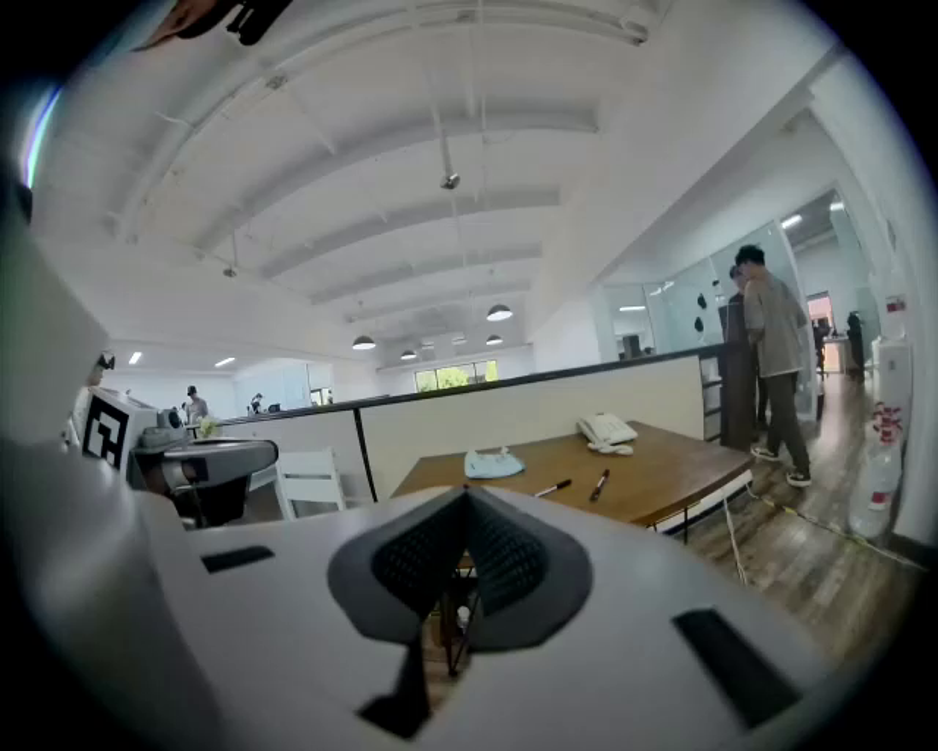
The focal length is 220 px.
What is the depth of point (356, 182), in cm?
216.3
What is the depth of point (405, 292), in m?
4.602
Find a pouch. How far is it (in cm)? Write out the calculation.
Location: (496, 464)
Opposite edges: (464, 464), (518, 461)
Size in pixels = sqrt((518 - 464)^2 + (464 - 461)^2) = 54 px
Real size: about 17.5 cm
Depth = focal length * real size / size in pixels = 220 * 17.5 / 54 = 71.3 cm
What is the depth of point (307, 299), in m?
4.074
